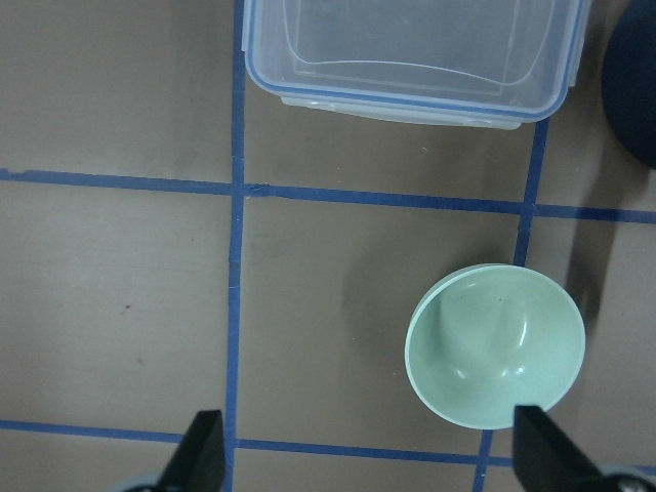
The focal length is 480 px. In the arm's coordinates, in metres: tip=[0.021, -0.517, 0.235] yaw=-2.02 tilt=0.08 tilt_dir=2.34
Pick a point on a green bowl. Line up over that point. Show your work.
Green bowl: at (495, 342)
Going straight down, the gripper lands at: (353, 259)
Error right in the picture ~ 0.122 m
Error up in the picture ~ -0.076 m
Picture right, in the arm's axes = (cos(yaw), sin(yaw)) = (cos(-2.02), sin(-2.02)) = (-0.434, -0.901)
Picture up, in the arm's axes = (-sin(yaw), cos(yaw)) = (0.901, -0.434)
Move = error right * picture right + error up * picture up = 0.122 * (-0.434, -0.901) + (-0.076) * (0.901, -0.434) = (-0.121, -0.077) m
Target = tip + move = (0.021, -0.517) + (-0.121, -0.077) = (-0.100, -0.594) m
Distance to move = sqrt((-0.121)**2 + (-0.077)**2) = 0.143 m
Lined up to begin with (within 0.02 m)? 0.143 >= 0.02, so no
